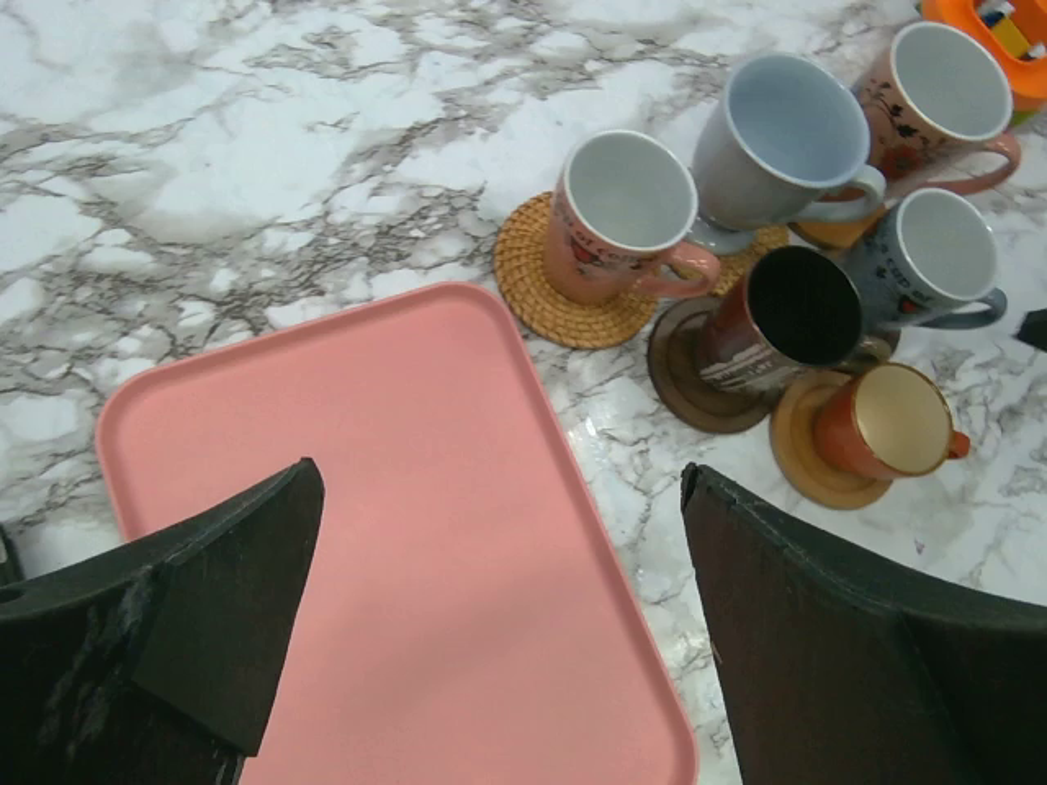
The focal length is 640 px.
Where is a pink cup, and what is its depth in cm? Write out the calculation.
Position in the image: (624, 197)
Opposite edges: (550, 220), (696, 211)
Span in pixels = sqrt((696 - 550)^2 + (220 - 211)^2) = 146 px
Physical span ≈ 7.2 cm
Depth = focal length * physical span / span in pixels = 640 * 7.2 / 146 = 31.6 cm
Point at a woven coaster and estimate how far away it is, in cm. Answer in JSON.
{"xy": [576, 326], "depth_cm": 38.4}
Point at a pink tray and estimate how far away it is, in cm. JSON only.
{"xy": [475, 646], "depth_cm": 32.6}
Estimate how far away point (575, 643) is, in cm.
33.7
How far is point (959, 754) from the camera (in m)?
0.06
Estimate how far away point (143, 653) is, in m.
0.08
